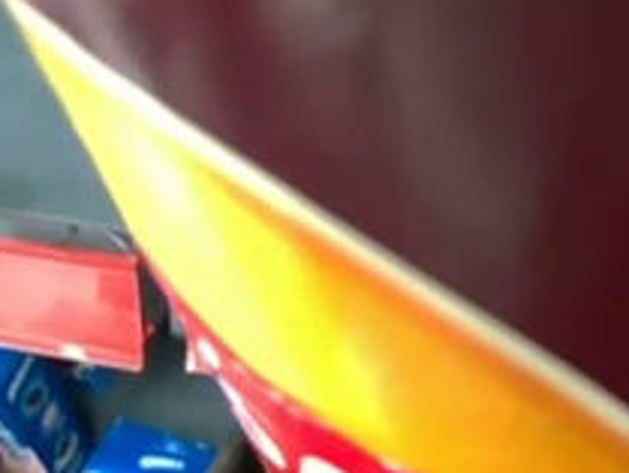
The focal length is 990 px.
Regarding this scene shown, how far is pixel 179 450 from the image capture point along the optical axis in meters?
0.658

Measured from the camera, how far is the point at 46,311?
36.9 cm

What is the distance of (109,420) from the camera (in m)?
0.738

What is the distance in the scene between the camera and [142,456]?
65.6cm

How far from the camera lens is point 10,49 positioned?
0.441 m

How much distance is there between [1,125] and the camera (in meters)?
0.410

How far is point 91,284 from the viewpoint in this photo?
1.180ft
